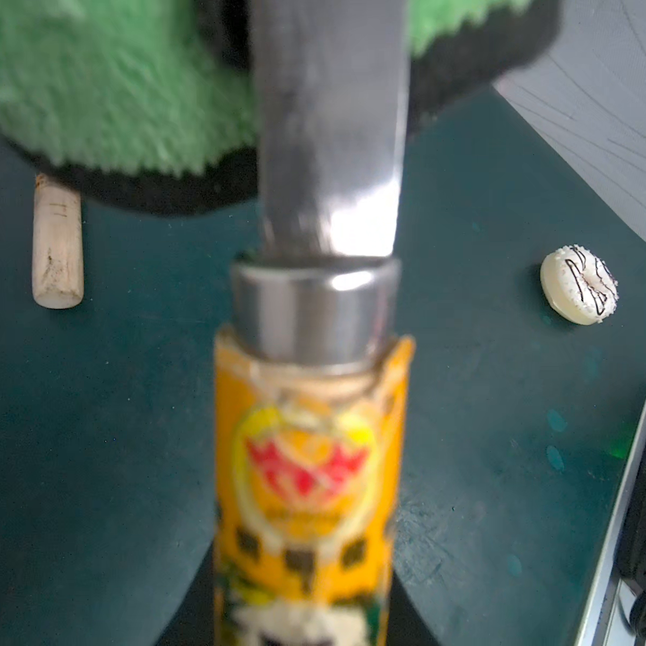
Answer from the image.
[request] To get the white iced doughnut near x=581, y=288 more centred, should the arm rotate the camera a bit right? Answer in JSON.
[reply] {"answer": "yes"}
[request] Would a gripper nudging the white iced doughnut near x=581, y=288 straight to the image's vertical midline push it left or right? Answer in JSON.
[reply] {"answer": "left"}
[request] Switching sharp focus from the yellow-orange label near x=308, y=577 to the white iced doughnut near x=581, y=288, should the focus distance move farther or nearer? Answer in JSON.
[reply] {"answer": "farther"}
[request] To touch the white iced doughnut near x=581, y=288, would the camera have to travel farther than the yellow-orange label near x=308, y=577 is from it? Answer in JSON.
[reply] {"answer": "yes"}
